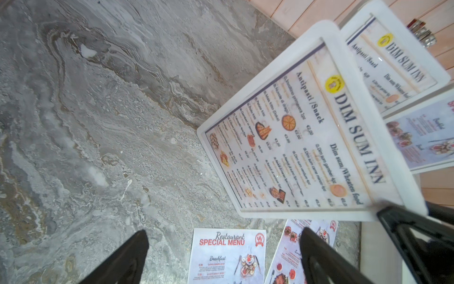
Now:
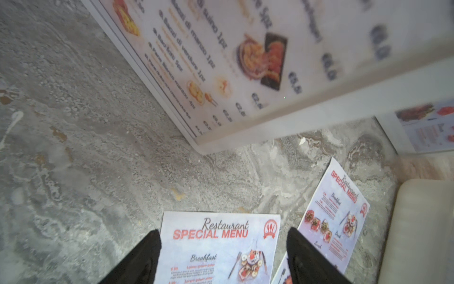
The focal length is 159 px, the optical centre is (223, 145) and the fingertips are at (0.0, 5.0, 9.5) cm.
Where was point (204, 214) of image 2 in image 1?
[216, 229]
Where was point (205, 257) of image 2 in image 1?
[218, 258]
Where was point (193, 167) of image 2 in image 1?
[208, 201]
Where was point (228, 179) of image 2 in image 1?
[229, 207]
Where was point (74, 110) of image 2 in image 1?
[152, 176]
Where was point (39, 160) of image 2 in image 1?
[137, 202]
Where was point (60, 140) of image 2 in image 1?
[146, 191]
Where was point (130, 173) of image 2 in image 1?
[176, 206]
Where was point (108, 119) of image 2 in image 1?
[166, 179]
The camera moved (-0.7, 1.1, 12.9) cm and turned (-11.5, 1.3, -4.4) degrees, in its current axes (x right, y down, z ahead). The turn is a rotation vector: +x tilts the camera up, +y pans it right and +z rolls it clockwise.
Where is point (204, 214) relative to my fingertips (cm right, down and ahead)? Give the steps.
Same point in image 1: (216, 229)
Lens distortion: small, but non-square pixels can throw off triangulation
Depth by eye ≈ 15.8 cm
Right of the camera ≈ -1.8 cm
Down from the camera ≈ 6.4 cm
From the fingertips = (right, down, depth) - fingertips = (-1.8, 6.4, 15.8) - (0.0, 5.0, 9.5) = (-1.8, 1.4, 6.3) cm
Between the fingers? no
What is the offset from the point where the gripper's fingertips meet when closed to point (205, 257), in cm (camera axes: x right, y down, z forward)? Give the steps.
Same point in image 1: (218, 258)
Lens distortion: small, but non-square pixels can throw off triangulation
Depth by eye ≈ 16.0 cm
Right of the camera ≈ -1.8 cm
Down from the camera ≈ 10.6 cm
From the fingertips = (right, down, depth) - fingertips = (-1.8, 10.6, 16.0) - (0.0, 5.0, 9.5) = (-1.8, 5.6, 6.5) cm
Between the fingers? no
